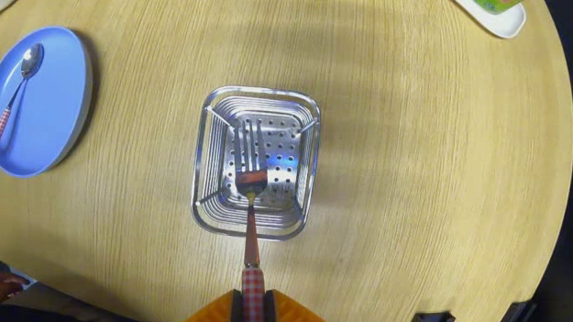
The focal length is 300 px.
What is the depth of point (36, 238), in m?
0.314
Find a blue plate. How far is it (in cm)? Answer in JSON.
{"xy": [54, 106], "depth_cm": 28.3}
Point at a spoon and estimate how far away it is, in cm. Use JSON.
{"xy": [11, 102], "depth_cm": 28.2}
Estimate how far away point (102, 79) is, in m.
0.286
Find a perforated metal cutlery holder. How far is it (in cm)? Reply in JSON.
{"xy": [220, 106], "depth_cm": 26.4}
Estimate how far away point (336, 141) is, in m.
0.257
